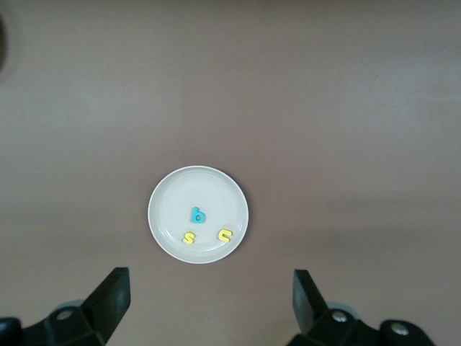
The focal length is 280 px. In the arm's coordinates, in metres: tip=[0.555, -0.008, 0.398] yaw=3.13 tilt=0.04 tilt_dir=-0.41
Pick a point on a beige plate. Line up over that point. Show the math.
Beige plate: at (166, 231)
Going straight down, the gripper lands at: (232, 184)
Error right in the picture ≈ -0.137 m
Error up in the picture ≈ -0.098 m
Picture right, in the arm's axes = (cos(yaw), sin(yaw)) = (cos(3.13), sin(3.13)) = (-1.000, 0.012)
Picture up, in the arm's axes = (-sin(yaw), cos(yaw)) = (-0.012, -1.000)
Move = error right × picture right + error up × picture up = -0.137 × (-1.000, 0.012) + (-0.098) × (-0.012, -1.000) = (0.138, 0.096) m
Target = tip + move = (0.555, -0.008) + (0.138, 0.096) = (0.693, 0.088) m
Distance to move = √(0.138² + 0.096²) = 0.168 m
Lined up already (within 0.02 m)? 0.168 ≥ 0.02, so no
